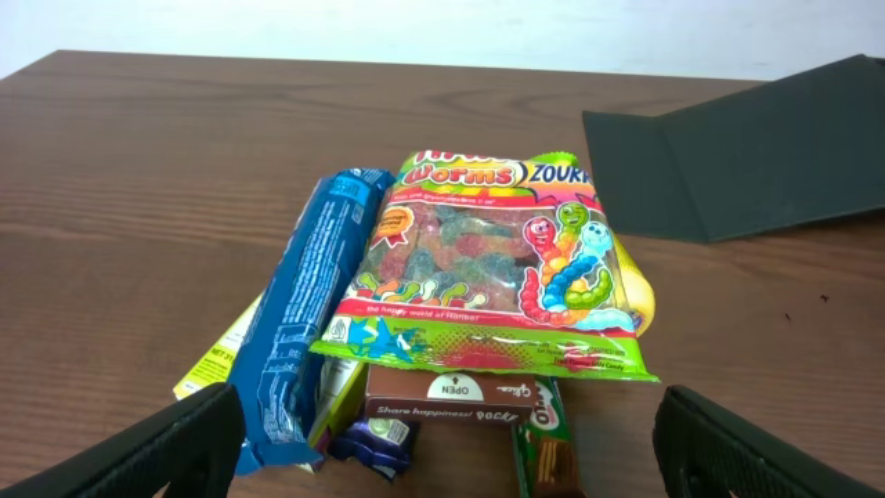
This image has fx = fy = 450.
Query: Would the brown snack box @ (410, 394) remain out ahead of the end effector after it moves 3 centimeters forward? Return JSON.
Result: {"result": true}
Query: So is the brown snack box @ (410, 394) left of the fingers, or right of them? Return JSON.
Result: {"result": "left"}
Query: For the blue packet @ (274, 374), what's the left/right correction for the gripper, in cm? Return JSON. Count right as positive.
Result: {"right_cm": -6.9}
Query: Let me know the depth of the blue packet @ (274, 374). Answer in cm. Return JSON.
Result: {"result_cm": 18.2}
